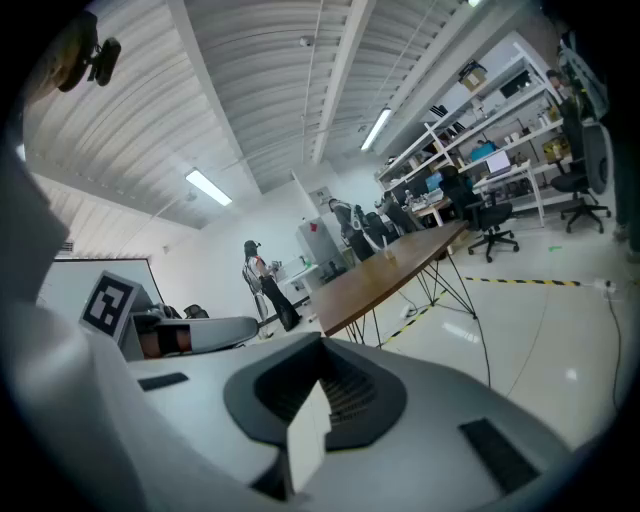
### Give the depth of the point at x=186, y=291 relative to the camera.
2.95 m

### Is it the point at x=382, y=217 or the point at x=266, y=137 that's closer to the camera?
the point at x=266, y=137

### Report the depth value at the point at x=209, y=303.
3.02 m

### Checking: how far is the point at x=270, y=239 from my camera right now?
3.32 m

